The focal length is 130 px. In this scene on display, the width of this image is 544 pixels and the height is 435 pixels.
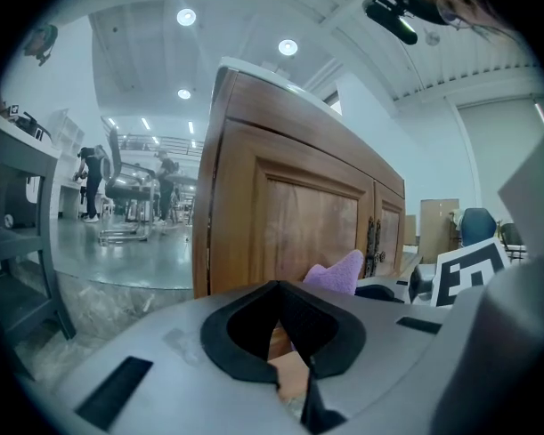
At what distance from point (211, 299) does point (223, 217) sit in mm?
64

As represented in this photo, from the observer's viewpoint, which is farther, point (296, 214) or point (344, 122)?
point (344, 122)

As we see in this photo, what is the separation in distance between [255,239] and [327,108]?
224 mm

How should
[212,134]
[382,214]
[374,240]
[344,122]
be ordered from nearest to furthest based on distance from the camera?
[212,134]
[344,122]
[374,240]
[382,214]

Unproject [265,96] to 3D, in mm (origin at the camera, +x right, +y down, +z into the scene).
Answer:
(-8, -138, 122)

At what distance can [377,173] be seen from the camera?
236 millimetres

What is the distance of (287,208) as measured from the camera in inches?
5.78

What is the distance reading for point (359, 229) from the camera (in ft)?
0.67

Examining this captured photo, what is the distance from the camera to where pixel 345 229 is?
19.3 centimetres

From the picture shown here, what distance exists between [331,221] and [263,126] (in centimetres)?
14.7

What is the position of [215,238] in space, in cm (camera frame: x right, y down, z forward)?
(-4.8, 1.8, 10.7)

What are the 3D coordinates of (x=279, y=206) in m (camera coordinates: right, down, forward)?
(0.008, -0.011, 0.142)

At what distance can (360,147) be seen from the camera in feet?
0.67

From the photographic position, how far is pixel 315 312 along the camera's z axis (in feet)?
0.22

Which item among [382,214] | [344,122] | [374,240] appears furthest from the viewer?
[382,214]

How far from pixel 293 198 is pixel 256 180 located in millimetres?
48

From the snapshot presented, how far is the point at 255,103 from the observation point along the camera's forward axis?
0.385 feet

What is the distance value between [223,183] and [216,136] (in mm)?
44

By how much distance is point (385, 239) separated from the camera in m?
0.27

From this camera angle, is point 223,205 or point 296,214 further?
point 296,214

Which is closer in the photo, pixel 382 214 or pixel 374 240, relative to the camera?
pixel 374 240

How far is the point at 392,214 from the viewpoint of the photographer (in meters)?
0.29

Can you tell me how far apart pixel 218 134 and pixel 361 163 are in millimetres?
231
